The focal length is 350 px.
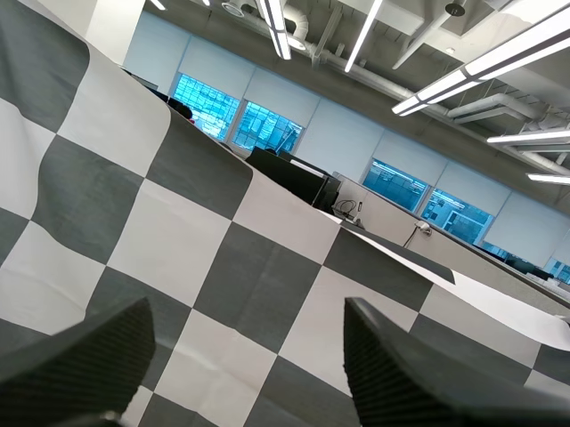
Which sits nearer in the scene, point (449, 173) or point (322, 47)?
point (322, 47)

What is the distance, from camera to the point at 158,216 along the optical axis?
54.7cm

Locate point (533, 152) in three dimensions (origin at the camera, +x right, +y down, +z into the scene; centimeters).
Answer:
(336.0, -88.3, 466.6)

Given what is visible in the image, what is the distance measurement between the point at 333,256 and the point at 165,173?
292 millimetres

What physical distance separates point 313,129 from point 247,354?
5011mm

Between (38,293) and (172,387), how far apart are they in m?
0.271

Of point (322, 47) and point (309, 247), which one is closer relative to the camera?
point (309, 247)

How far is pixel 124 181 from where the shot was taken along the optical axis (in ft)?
1.797

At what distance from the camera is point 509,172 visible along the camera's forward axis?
16.677ft

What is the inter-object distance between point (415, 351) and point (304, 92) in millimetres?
5456

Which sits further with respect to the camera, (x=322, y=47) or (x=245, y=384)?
(x=322, y=47)

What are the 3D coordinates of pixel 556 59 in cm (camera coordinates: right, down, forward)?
(244.4, -143.7, 310.9)

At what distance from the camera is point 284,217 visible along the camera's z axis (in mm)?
522

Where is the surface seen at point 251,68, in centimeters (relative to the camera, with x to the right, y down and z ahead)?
(-53.4, -224.0, 519.0)

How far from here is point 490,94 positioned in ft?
13.741

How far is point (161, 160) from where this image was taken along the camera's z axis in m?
0.542

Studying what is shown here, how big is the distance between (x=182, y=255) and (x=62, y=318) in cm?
23.3

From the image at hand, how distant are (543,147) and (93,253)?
5301mm

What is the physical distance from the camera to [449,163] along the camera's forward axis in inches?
211.08

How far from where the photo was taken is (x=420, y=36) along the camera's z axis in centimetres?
317.3

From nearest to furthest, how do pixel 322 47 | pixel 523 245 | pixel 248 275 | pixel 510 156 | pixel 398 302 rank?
pixel 398 302 → pixel 248 275 → pixel 322 47 → pixel 510 156 → pixel 523 245

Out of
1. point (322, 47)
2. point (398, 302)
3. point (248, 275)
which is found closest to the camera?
point (398, 302)

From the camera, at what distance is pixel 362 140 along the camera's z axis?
5.257 meters
